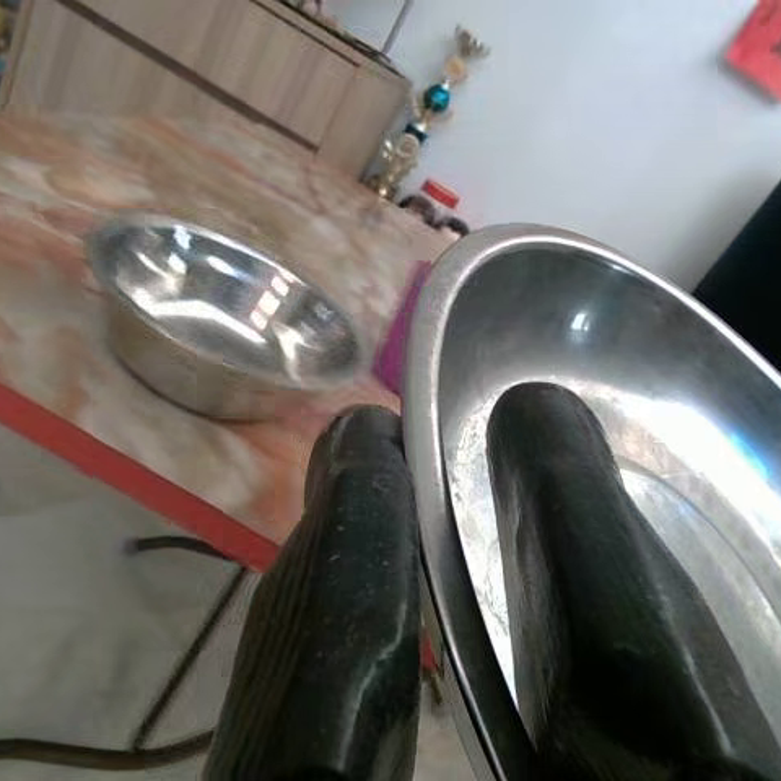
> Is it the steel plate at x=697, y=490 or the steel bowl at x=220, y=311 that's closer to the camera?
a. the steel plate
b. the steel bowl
a
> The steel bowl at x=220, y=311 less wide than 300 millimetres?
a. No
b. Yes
b
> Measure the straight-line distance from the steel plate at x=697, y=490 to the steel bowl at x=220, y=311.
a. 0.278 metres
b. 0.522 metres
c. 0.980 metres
a
